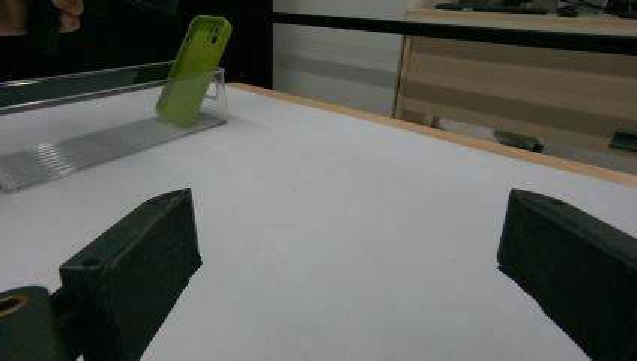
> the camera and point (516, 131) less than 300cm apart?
Yes.
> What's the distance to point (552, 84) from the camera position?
It's about 118.3cm away.
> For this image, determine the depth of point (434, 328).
18.3cm from the camera.
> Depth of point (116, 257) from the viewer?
It's roughly 6.0cm from the lens.
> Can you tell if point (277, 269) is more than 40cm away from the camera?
No.
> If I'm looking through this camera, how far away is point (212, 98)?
I'd say 43.8cm.
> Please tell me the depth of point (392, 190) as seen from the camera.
31.4cm from the camera.
